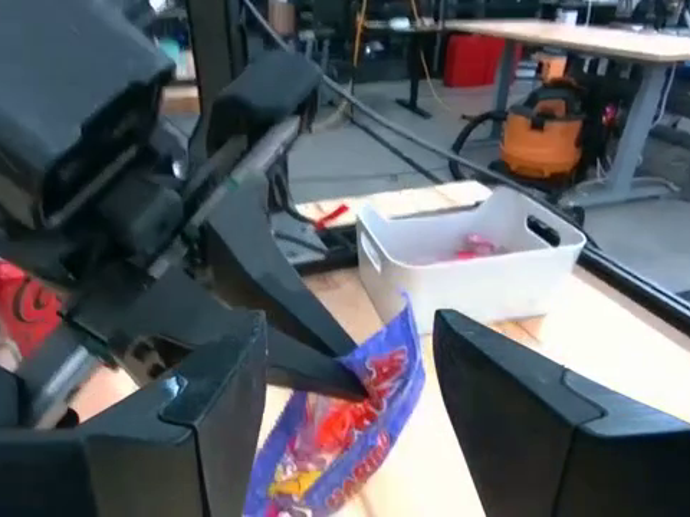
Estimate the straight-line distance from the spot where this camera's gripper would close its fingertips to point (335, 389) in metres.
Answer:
0.04

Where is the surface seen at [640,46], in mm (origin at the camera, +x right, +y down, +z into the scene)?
(1420, -1022, 2318)

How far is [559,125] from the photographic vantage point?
2.73 meters

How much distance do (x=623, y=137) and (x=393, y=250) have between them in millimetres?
2607

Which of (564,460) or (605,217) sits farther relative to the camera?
(605,217)

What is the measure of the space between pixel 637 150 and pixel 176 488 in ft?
10.05

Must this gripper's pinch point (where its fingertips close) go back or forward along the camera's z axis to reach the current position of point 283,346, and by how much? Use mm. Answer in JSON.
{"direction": "forward", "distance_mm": 35}

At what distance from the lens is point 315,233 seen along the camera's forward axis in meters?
0.55

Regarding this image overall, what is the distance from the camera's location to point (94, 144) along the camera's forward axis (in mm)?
109

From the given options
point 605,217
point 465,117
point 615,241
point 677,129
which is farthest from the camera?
point 465,117

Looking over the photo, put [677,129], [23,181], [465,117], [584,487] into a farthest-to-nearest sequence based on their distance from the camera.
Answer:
[465,117], [677,129], [23,181], [584,487]

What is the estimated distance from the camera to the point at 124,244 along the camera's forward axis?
13.4cm

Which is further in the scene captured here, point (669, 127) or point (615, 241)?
point (669, 127)

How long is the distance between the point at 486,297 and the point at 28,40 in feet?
1.30

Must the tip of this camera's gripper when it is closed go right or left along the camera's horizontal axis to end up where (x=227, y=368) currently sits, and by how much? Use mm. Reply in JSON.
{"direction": "left", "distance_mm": 23}

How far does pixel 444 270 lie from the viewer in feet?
1.31

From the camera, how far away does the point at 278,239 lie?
0.54m

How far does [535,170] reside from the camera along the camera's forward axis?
2.88 meters

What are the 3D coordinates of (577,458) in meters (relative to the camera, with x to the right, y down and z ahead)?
(0.030, 0.026, 0.063)

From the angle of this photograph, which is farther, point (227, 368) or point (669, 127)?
point (669, 127)

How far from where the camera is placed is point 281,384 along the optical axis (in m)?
0.15

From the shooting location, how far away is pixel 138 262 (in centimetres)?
13.9

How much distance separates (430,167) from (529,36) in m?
0.92

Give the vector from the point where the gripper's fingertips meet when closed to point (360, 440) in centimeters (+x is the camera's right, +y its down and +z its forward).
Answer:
(0.0, 3.7, 3.2)

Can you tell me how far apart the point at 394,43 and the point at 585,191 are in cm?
252.0

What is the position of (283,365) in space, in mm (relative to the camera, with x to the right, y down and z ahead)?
(-19, 33, 143)

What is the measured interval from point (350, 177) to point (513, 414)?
9.623 feet
